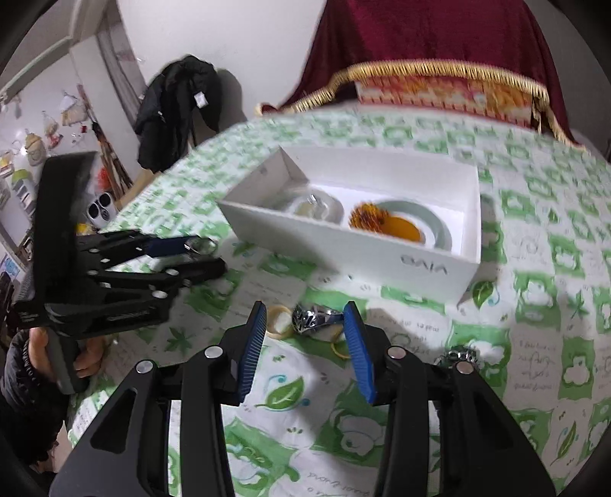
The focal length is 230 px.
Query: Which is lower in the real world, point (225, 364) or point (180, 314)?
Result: Point (180, 314)
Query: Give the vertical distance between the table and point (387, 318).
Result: 0 millimetres
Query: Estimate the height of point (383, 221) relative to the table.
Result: 20 millimetres
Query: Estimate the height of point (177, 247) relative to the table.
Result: 22 millimetres
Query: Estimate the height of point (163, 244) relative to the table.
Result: 33 millimetres
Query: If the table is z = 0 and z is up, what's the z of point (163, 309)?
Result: 41 millimetres
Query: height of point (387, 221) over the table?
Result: 17 millimetres
